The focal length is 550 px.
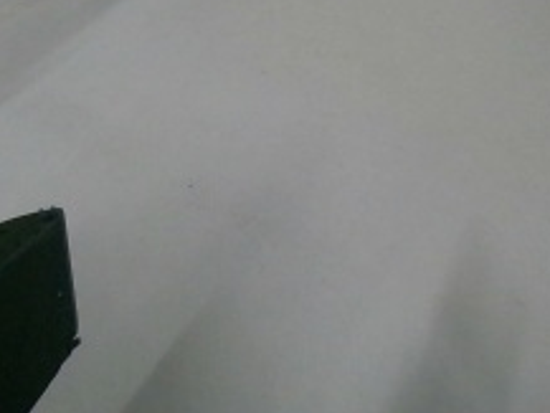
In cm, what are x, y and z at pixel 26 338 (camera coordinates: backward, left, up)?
(-7.4, 3.3, -1.7)

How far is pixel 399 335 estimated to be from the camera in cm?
12.7

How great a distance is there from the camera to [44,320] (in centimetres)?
7.7

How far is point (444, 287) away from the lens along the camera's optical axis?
0.443 ft

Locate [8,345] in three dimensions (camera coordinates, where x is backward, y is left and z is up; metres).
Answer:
(-0.071, 0.034, -0.018)

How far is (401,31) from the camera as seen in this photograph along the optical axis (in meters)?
0.195

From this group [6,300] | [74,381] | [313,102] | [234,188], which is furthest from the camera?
[313,102]

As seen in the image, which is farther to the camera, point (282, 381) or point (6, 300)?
point (282, 381)

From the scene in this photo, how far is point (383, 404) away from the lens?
0.117 m

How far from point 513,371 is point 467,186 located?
5.3cm

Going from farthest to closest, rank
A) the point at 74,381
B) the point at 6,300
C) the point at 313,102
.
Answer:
the point at 313,102
the point at 74,381
the point at 6,300

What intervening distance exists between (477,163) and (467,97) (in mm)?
29

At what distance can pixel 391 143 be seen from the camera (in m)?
0.162

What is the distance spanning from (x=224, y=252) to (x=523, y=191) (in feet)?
0.287

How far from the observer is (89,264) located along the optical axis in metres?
0.131

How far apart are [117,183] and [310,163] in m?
0.053

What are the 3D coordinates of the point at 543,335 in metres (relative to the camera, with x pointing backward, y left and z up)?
(-0.130, -0.064, -0.031)

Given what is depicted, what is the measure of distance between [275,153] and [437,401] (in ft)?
0.252

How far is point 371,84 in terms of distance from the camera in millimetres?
177

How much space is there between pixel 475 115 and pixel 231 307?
0.101 metres

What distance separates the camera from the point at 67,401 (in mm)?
113

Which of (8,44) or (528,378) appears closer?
(528,378)

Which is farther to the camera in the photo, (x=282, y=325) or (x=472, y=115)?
(x=472, y=115)
